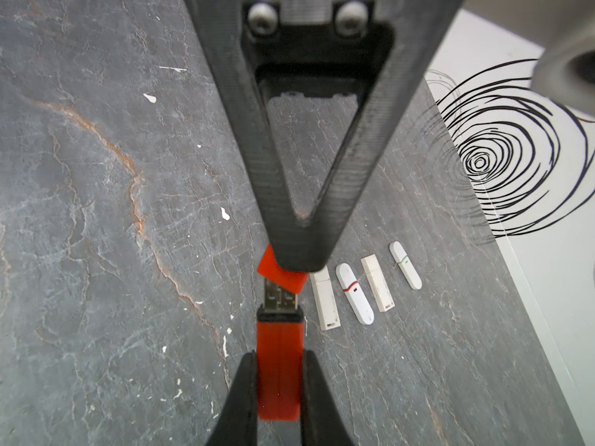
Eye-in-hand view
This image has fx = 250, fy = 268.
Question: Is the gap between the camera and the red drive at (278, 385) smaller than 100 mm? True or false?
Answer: True

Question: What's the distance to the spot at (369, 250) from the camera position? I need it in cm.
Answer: 30.0

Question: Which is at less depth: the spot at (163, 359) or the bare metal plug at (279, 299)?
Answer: bare metal plug at (279, 299)

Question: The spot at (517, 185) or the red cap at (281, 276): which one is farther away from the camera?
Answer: spot at (517, 185)

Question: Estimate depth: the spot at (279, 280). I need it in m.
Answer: 0.085

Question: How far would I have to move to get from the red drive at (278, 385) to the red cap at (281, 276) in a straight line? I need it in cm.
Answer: 3.0

